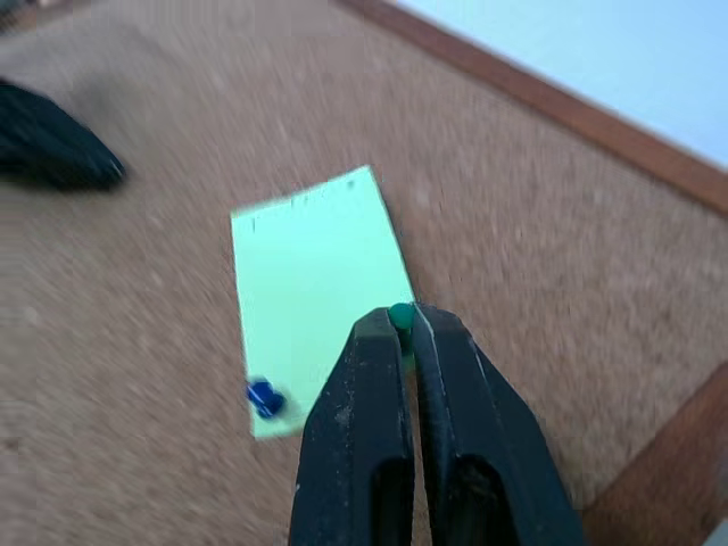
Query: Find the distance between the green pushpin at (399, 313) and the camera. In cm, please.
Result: 9.7 centimetres
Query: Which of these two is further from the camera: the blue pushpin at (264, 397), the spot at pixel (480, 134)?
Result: The spot at pixel (480, 134)
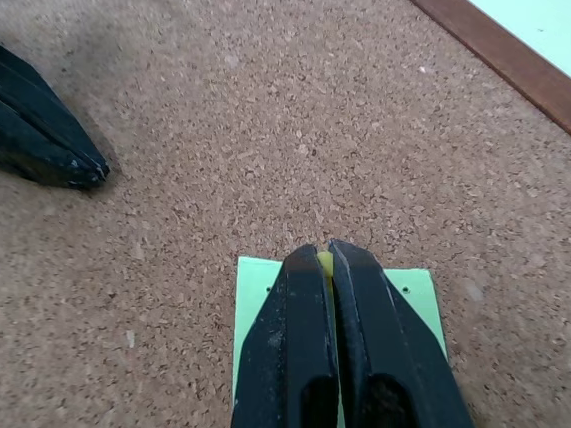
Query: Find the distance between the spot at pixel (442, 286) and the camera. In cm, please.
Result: 10.7 centimetres
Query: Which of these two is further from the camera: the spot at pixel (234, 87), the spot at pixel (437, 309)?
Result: The spot at pixel (234, 87)
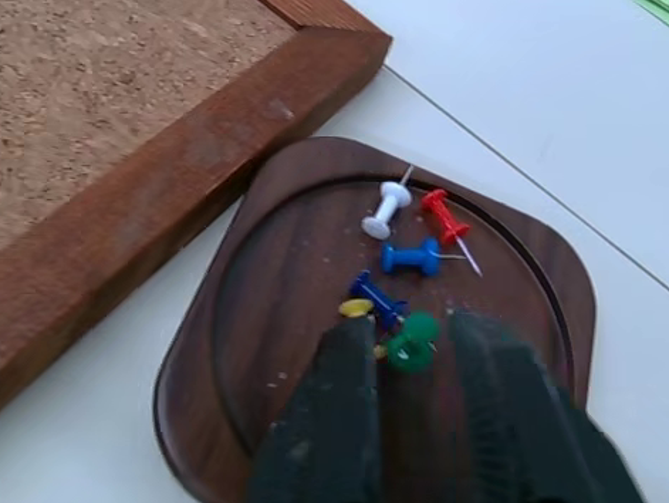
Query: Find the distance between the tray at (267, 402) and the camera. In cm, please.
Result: 10.9 centimetres
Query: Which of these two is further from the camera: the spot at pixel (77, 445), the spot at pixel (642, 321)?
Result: The spot at pixel (642, 321)
